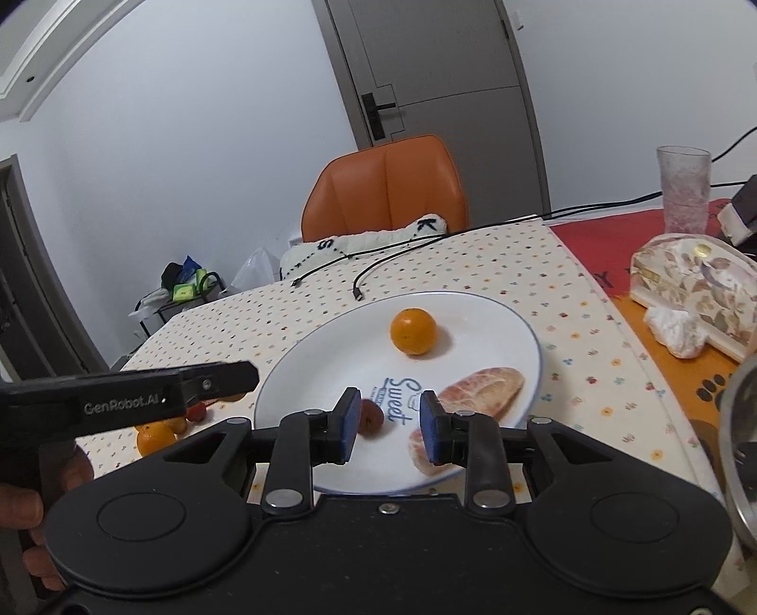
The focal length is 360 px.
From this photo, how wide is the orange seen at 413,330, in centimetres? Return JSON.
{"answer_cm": 3.9}

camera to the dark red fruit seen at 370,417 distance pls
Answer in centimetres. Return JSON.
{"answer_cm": 23.5}

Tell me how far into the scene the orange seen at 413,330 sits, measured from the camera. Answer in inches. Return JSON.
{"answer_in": 11.3}

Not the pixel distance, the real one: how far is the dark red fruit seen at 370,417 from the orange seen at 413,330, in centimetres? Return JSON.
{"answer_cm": 8.3}

